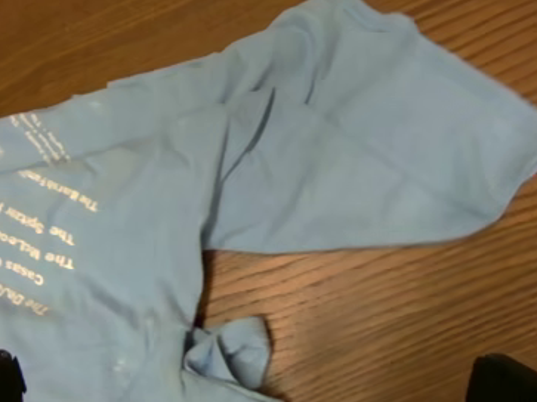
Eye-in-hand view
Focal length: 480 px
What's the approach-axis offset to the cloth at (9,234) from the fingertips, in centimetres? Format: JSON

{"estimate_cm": 25.9}

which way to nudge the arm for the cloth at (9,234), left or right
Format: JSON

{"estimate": "left"}

